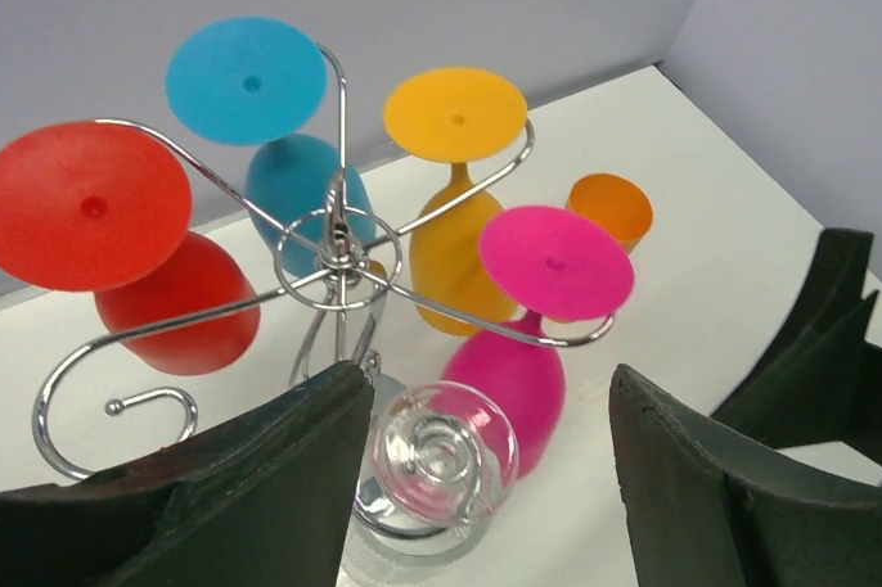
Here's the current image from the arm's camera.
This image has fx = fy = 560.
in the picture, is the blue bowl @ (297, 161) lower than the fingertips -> No
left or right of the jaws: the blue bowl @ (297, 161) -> Left
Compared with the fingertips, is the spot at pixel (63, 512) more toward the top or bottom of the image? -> Bottom
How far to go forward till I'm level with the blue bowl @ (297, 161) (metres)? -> 0.188 meters
